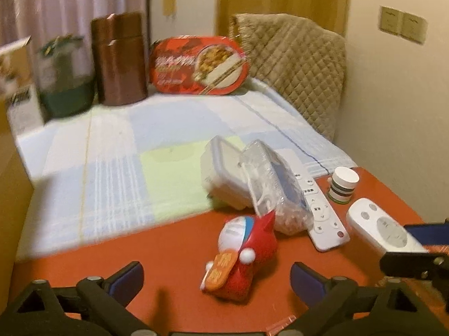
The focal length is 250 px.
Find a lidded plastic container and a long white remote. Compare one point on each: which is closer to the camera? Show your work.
Lidded plastic container: at (221, 177), depth ≈ 21.3 cm
Long white remote: at (320, 210), depth ≈ 23.7 cm
Depths: 21.3 < 23.7
Closer: lidded plastic container
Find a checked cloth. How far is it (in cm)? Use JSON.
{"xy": [116, 177], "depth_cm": 28.3}
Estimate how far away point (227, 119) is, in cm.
40.8
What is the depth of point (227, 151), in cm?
23.8
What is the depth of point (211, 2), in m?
0.495
